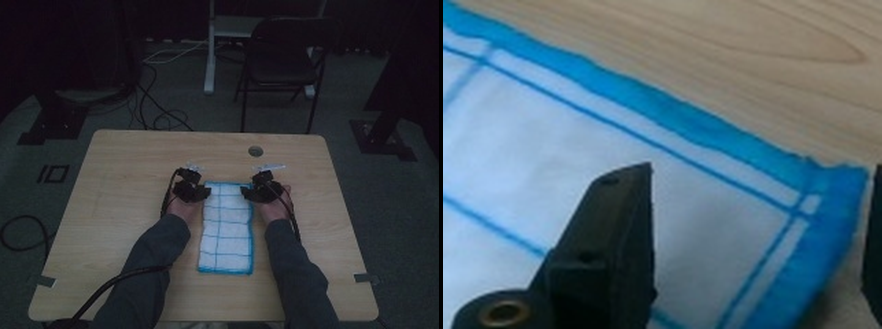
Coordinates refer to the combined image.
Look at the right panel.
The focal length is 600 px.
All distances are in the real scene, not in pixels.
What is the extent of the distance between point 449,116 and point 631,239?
83 millimetres

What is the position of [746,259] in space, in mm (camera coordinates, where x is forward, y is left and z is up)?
(121, -17, -19)

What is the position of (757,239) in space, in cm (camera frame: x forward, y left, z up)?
(12.2, -2.0, -1.6)

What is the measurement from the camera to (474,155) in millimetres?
142

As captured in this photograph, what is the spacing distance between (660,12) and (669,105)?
0.032 meters

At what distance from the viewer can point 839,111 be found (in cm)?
13.7

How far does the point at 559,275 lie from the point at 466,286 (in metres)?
0.058

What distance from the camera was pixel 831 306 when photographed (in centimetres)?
11.6

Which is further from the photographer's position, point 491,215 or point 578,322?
point 491,215

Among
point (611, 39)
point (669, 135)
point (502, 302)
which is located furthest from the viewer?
point (611, 39)

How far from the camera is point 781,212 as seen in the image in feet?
0.408

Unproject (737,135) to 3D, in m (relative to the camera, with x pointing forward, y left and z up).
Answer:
(0.136, -0.018, 0.006)

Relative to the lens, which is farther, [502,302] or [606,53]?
[606,53]

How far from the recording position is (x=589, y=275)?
0.235 feet

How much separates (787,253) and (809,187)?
1.6 centimetres

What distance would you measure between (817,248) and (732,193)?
2.2cm

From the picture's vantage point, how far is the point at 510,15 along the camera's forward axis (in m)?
0.166

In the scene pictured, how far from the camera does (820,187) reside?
126 mm

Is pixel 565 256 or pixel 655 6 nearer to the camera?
pixel 565 256

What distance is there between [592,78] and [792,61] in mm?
49

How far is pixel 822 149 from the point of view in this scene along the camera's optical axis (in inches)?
5.23

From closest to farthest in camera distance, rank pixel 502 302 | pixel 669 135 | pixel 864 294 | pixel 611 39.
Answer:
pixel 502 302, pixel 864 294, pixel 669 135, pixel 611 39

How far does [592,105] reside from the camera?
0.471 feet
